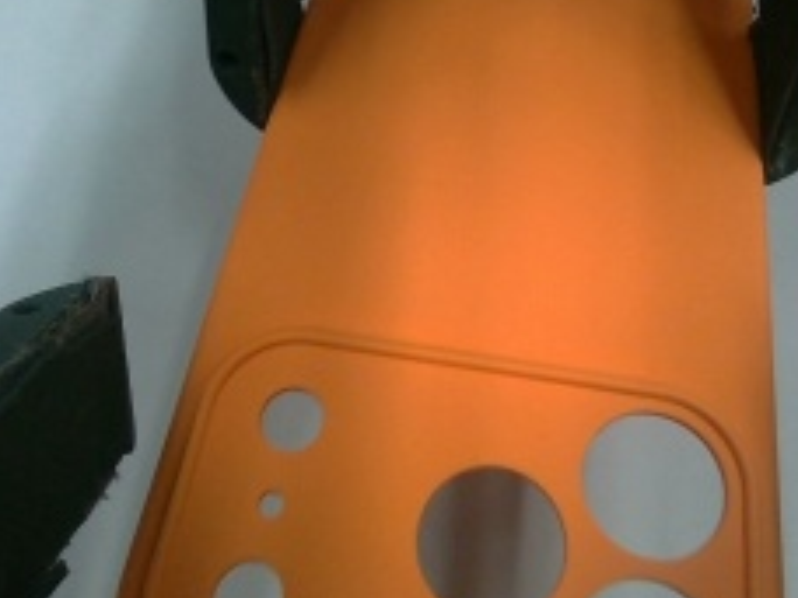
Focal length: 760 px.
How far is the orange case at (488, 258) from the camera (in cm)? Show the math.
Actual size: about 6.4 cm
Edges: (229, 258), (764, 258)
Size in the image = 764 - 229 = 535 px
Depth = focal length * actual size / size in the image = 760 * 6.4 / 535 = 9.1 cm
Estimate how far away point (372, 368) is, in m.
0.082
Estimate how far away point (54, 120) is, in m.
0.200
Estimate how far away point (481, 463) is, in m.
0.078
